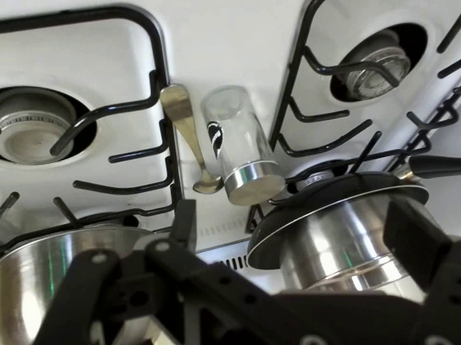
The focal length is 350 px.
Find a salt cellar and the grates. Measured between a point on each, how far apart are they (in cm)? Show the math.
Salt cellar: at (244, 143), depth ≈ 27.6 cm
Grates: at (124, 107), depth ≈ 24.5 cm
Gap in the image plane ≈ 8.8 cm
Depth gap = 27.6 - 24.5 = 3.1 cm
Total distance = √(gap in the image plane² + depth gap²) = √(8.8² + 3.1²) = 9.3 cm
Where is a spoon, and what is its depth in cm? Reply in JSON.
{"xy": [189, 129], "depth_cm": 31.7}
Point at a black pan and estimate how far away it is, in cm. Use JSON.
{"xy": [330, 194], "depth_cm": 40.6}
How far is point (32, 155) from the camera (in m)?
0.310
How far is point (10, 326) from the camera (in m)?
0.341
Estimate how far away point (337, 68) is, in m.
0.282
